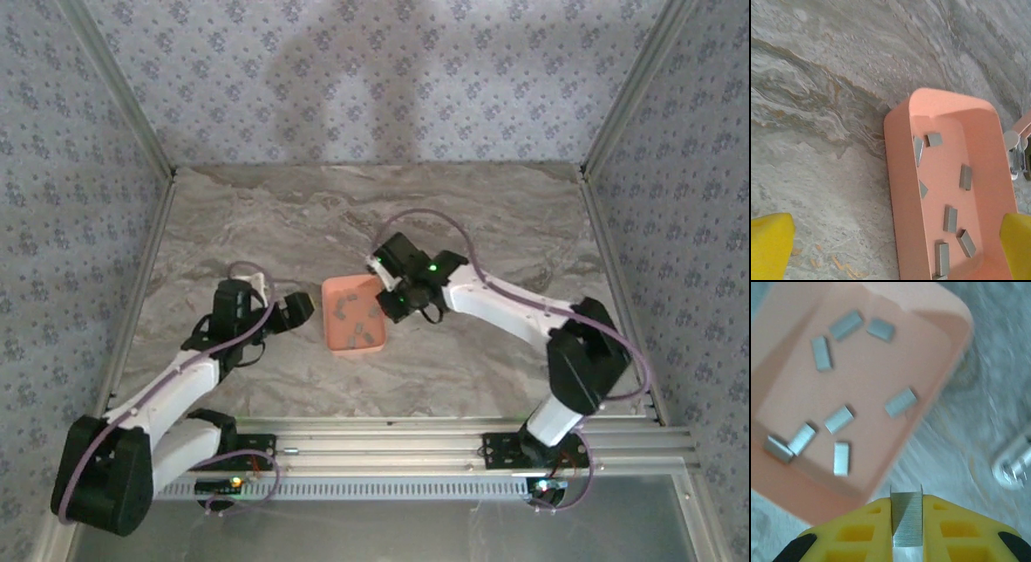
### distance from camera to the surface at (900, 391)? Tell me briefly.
Looks like 7.4 inches.

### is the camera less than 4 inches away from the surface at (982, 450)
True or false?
false

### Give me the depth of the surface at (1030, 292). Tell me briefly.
Somewhere near 7.0 inches.

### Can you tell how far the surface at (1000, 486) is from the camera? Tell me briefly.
It's roughly 7.2 inches from the lens.

